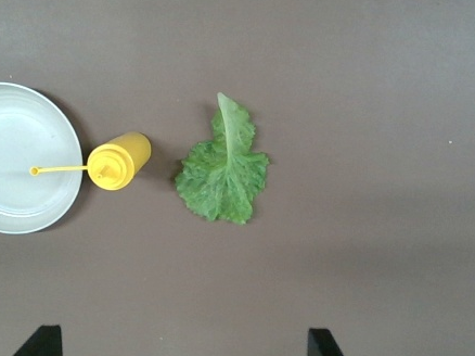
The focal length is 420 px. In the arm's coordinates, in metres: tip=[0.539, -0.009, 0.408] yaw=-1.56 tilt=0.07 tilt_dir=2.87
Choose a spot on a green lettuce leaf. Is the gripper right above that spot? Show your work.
Green lettuce leaf: at (219, 182)
Where the gripper would land: (210, 176)
Offset right in the picture ≈ 0.012 m
Offset up in the picture ≈ -0.009 m
Picture right, in the arm's axes = (cos(yaw), sin(yaw)) = (cos(-1.56), sin(-1.56)) = (0.011, -1.000)
Picture up, in the arm's axes = (-sin(yaw), cos(yaw)) = (1.000, 0.011)
Move = offset right × picture right + offset up × picture up = 0.012 × (0.011, -1.000) + (-0.009) × (1.000, 0.011) = (-0.009, -0.012) m
Target = tip + move = (0.539, -0.009) + (-0.009, -0.012) = (0.530, -0.021) m
Distance to move = √((-0.009)² + (-0.012)²) = 0.015 m
Lined up (within 0.02 m)? 0.015 < 0.02, so yes
